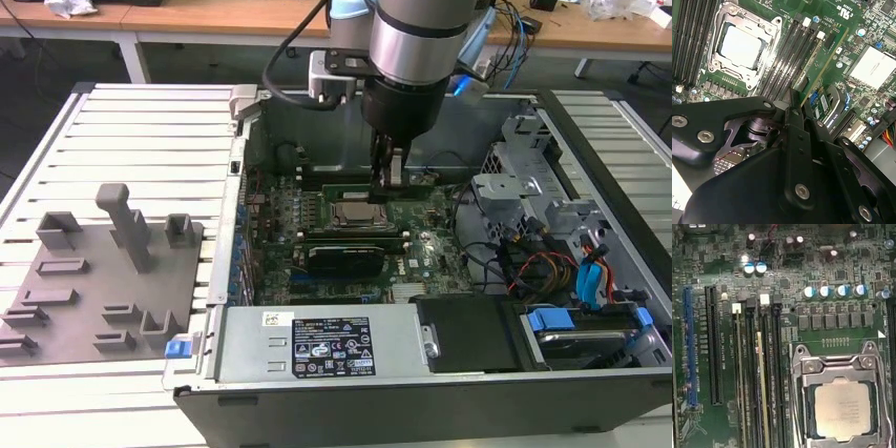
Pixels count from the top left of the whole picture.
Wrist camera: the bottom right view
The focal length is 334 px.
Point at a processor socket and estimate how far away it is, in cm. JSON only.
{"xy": [841, 413], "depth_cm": 25.6}
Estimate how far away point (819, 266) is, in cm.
26.5
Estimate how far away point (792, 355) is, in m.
0.261
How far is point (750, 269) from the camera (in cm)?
25.5
